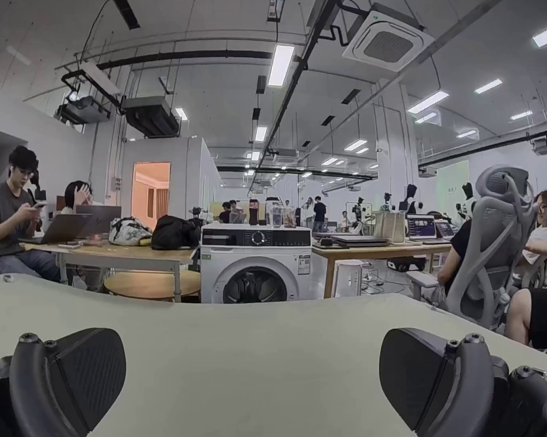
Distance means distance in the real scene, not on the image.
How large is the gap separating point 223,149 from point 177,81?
3.16m

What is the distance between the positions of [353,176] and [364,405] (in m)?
8.34

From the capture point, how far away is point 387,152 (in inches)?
231.77

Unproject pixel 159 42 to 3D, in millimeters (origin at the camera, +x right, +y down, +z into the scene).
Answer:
(-2101, -3424, 3147)

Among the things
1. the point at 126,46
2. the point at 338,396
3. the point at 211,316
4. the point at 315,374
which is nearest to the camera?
the point at 338,396

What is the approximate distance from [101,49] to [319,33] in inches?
178.58

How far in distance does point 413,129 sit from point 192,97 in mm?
7344

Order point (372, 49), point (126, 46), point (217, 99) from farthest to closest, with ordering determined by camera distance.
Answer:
point (217, 99) > point (126, 46) > point (372, 49)

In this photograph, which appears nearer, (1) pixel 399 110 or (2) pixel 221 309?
(2) pixel 221 309

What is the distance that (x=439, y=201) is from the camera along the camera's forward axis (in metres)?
4.30

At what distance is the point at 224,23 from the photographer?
3.12m

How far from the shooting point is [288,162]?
28.611 ft

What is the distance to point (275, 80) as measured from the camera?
3.75m

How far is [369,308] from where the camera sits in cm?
78.4

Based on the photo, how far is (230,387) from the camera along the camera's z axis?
13.80 inches

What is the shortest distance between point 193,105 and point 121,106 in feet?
10.69

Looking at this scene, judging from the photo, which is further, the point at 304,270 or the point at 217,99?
the point at 217,99

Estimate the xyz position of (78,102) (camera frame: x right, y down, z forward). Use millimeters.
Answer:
(-4345, -2698, 3430)

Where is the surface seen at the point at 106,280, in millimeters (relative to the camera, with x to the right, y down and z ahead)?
(-1160, 440, 1270)

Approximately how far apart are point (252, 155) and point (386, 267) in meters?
6.35

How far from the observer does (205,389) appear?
33.5 cm

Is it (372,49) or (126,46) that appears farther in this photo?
(126,46)

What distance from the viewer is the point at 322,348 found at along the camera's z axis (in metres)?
0.52
